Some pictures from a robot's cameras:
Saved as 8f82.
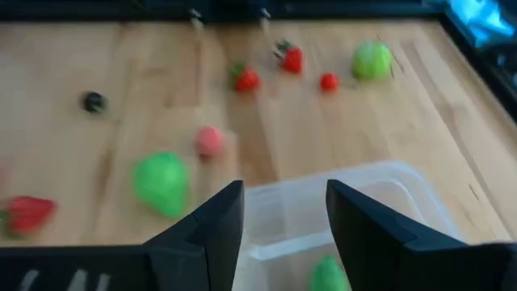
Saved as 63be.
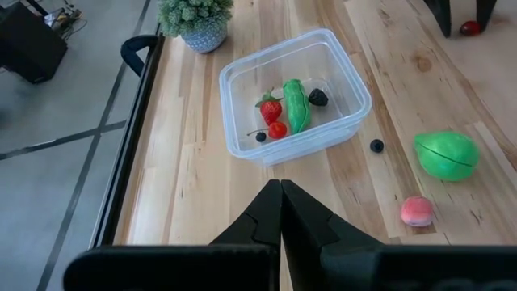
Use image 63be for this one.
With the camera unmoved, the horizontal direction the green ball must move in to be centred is left.
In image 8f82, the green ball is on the left.
